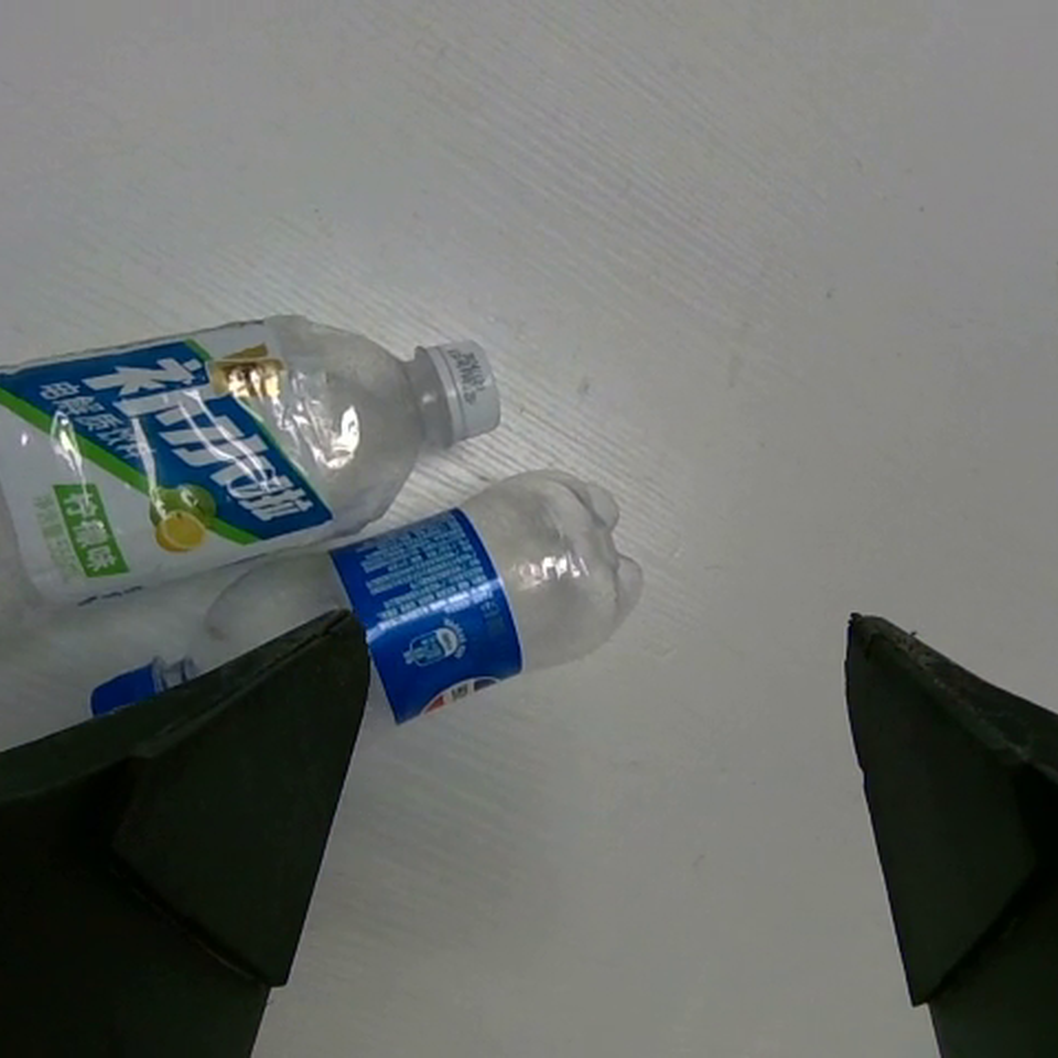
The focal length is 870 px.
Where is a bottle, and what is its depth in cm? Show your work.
Pixel: (128, 468)
Opposite edges: (170, 338), (233, 560)
Size in pixels = sqrt((233 - 170)**2 + (560 - 338)**2) = 231 px
Actual size ~ 5.9 cm
Depth = focal length * actual size / size in pixels = 870 * 5.9 / 231 = 22.2 cm
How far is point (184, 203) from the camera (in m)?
0.27
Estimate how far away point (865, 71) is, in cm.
37.4
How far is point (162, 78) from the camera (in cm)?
26.8
